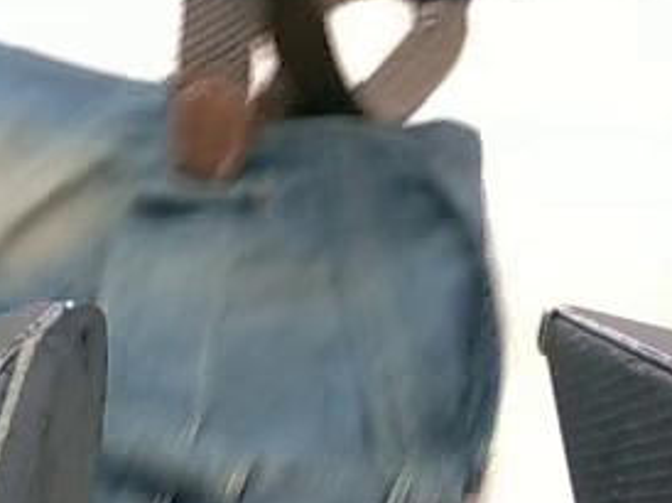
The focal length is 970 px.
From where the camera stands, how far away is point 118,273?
313 mm

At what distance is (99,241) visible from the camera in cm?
32.6

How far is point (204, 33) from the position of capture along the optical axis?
33.2cm

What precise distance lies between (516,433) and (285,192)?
117 mm

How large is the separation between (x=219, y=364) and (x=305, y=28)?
138 mm

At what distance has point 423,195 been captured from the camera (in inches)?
13.58

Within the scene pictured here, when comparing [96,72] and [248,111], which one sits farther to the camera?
[96,72]

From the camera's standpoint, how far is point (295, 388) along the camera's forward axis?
0.270m

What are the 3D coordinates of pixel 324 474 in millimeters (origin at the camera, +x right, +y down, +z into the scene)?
(-3, 57, 243)

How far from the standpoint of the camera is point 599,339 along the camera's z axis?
90 millimetres

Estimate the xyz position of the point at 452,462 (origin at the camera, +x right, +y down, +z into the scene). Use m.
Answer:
(0.029, 0.054, 0.247)

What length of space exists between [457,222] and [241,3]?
0.103 metres

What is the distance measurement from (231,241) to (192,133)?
0.135 ft

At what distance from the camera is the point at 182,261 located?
319mm

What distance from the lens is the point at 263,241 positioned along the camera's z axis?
327mm

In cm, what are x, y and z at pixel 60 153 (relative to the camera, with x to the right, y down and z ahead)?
(-10.8, -3.8, 37.2)

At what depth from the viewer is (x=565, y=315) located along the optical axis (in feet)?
0.319

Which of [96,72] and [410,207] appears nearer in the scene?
[410,207]

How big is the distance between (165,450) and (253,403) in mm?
29

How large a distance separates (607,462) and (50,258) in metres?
0.257
